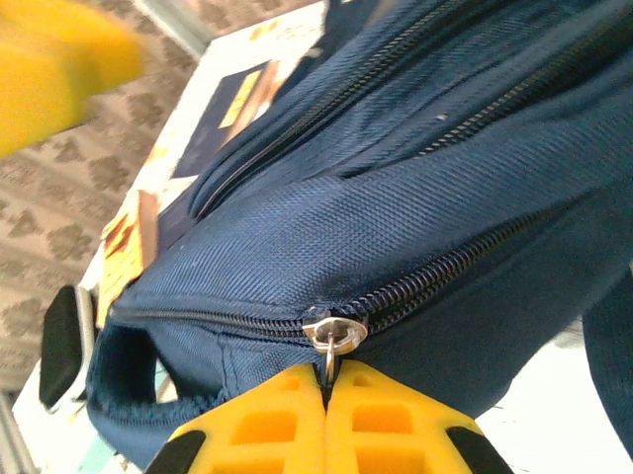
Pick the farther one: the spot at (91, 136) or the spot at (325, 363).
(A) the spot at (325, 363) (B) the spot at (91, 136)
B
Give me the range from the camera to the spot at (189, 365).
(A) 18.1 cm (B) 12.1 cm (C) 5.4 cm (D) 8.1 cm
B
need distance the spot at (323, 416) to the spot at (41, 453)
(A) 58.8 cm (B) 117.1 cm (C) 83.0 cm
A
